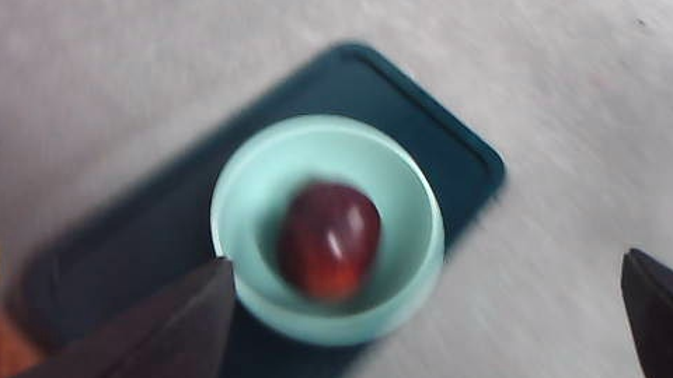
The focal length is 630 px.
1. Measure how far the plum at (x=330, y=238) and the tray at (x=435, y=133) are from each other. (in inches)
5in.
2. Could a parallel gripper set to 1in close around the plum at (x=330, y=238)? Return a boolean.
False
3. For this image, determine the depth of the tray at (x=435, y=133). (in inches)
18in.
